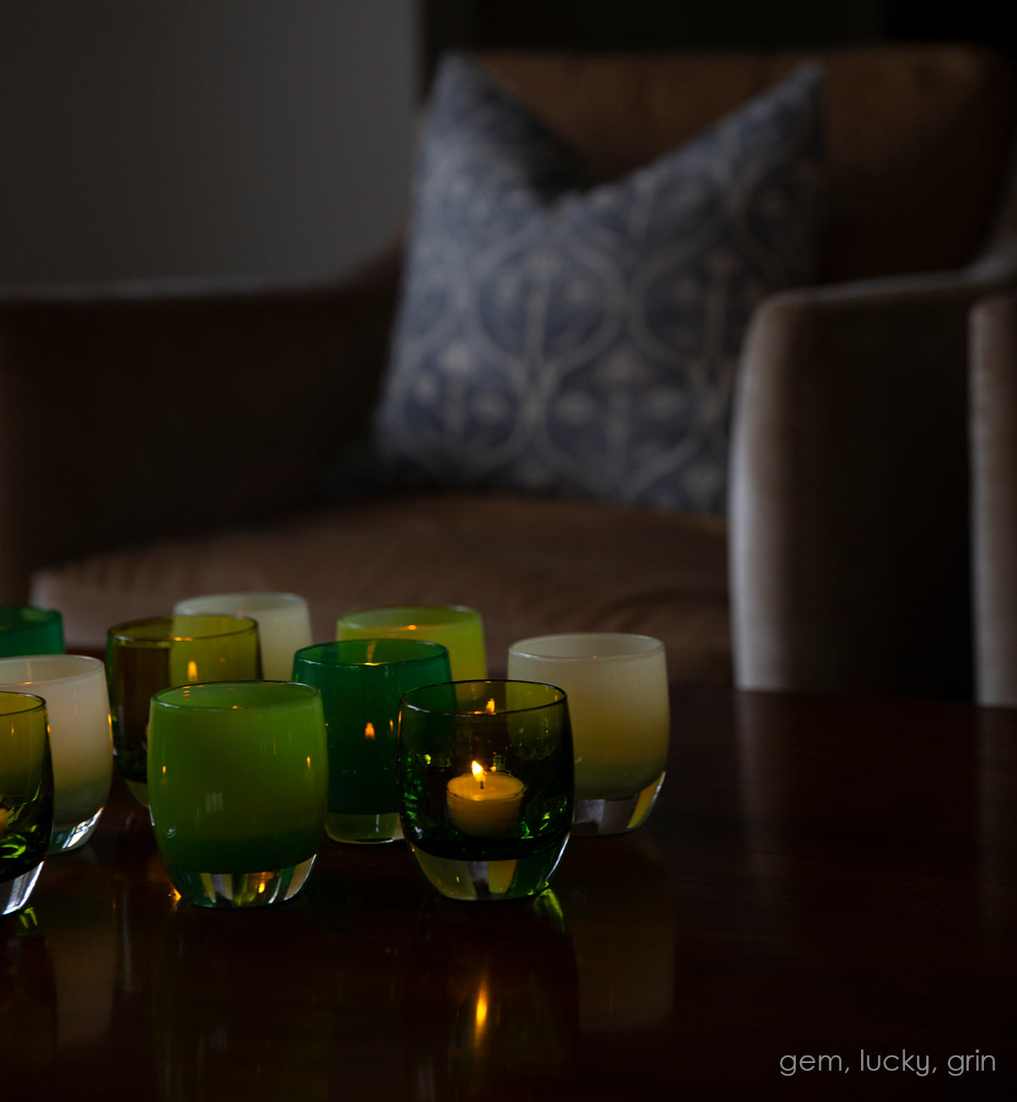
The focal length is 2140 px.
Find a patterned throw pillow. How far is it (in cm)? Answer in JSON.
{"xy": [590, 298], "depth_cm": 197.6}
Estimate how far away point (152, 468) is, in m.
2.01
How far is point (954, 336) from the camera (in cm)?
178.1
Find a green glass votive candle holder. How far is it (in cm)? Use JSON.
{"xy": [238, 789], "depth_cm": 90.1}
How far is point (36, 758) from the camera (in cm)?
91.4
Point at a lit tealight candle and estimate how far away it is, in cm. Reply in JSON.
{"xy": [484, 803], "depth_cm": 90.4}
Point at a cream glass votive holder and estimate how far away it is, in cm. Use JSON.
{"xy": [608, 720], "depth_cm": 100.4}
